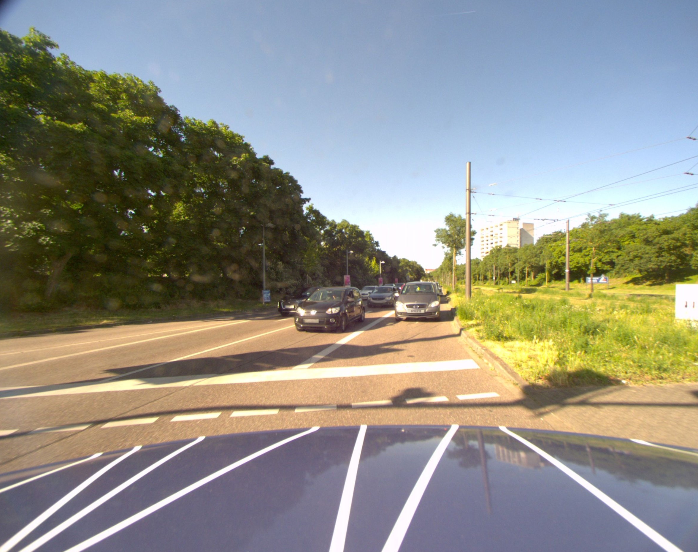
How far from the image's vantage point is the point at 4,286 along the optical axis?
12514 millimetres

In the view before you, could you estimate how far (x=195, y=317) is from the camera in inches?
583

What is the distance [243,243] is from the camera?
1905cm

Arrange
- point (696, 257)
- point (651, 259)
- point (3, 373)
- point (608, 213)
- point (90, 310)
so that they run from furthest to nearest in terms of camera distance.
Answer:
point (696, 257), point (651, 259), point (608, 213), point (90, 310), point (3, 373)

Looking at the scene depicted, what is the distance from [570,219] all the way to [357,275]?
110 ft

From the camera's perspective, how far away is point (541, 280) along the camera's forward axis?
6760 centimetres

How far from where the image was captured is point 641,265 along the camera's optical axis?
33.5m

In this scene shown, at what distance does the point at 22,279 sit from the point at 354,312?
50.5ft

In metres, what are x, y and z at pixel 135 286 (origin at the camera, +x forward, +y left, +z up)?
(16.10, 12.08, -0.62)

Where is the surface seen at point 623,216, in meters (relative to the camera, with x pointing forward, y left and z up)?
(52.72, -56.22, 12.13)

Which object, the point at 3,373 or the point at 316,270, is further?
the point at 316,270

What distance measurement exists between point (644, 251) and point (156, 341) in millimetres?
51607

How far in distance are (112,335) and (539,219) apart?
72.5ft

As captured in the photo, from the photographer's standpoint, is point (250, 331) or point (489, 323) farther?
point (250, 331)

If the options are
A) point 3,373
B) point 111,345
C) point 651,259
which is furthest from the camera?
point 651,259

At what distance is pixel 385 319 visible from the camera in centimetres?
1186

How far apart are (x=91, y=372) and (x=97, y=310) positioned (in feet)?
35.7

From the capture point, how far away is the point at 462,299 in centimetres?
1633

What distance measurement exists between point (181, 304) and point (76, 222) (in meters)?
6.94

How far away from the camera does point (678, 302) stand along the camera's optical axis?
25.0ft

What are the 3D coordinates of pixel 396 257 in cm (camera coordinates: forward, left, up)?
(7400, -1323, 505)

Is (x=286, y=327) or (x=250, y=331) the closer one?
(x=250, y=331)

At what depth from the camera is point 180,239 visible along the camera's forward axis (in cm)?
1619
